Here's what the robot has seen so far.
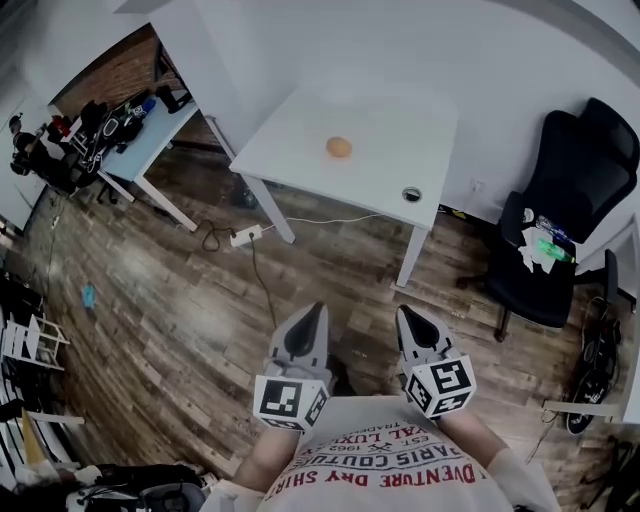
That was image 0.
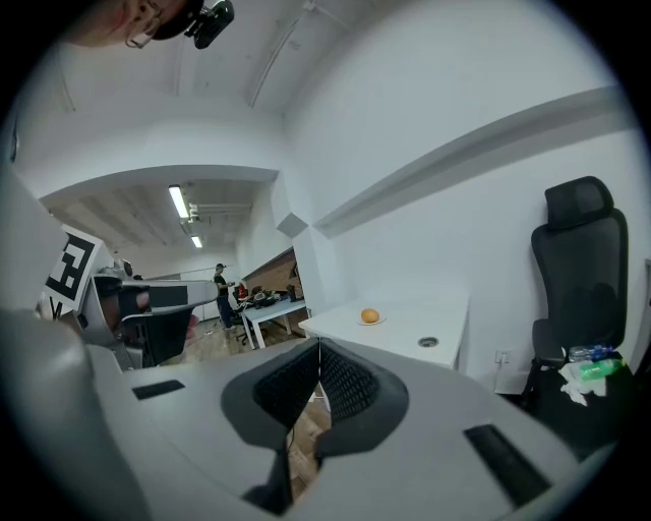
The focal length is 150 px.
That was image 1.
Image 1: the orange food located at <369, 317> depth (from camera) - 65.6 centimetres
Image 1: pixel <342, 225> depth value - 131.7 centimetres
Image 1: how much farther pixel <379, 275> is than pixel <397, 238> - 14.5 centimetres
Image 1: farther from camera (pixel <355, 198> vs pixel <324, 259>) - pixel <324, 259>
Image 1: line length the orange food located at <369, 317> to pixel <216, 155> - 173.4 centimetres
